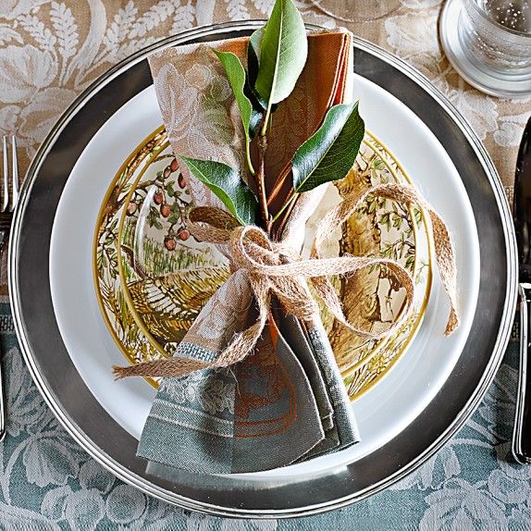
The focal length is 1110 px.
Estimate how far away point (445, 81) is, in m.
0.846
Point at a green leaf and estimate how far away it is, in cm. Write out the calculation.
Pixel: (240, 97)
Edge pixels: (228, 52), (253, 174)
Span in pixels = √((253 - 228)² + (174 - 52)²) = 125 px
True span ≈ 7.3 cm
Distance = focal length × true span / span in pixels = 1110 × 7.3 / 125 = 64.8 cm
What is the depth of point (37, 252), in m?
0.751
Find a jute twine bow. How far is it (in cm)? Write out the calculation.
Pixel: (300, 272)
Edge pixels: (114, 369), (447, 233)
Span in pixels = √((447 - 114)² + (369 - 233)²) = 360 px
True span ≈ 21.6 cm
Distance = focal length × true span / span in pixels = 1110 × 21.6 / 360 = 66.6 cm
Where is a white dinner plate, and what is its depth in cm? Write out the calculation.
Pixel: (372, 405)
Edge pixels: (50, 257), (475, 287)
Span in pixels = √((475 - 50)² + (287 - 257)²) = 426 px
True span ≈ 28.9 cm
Distance = focal length × true span / span in pixels = 1110 × 28.9 / 426 = 75.3 cm
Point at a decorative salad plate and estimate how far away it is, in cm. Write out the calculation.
Pixel: (189, 266)
Edge pixels: (94, 250), (430, 275)
Span in pixels = √((430 - 94)² + (275 - 250)²) = 337 px
True span ≈ 23.0 cm
Distance = focal length × true span / span in pixels = 1110 × 23.0 / 337 = 75.8 cm
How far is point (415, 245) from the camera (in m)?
0.745
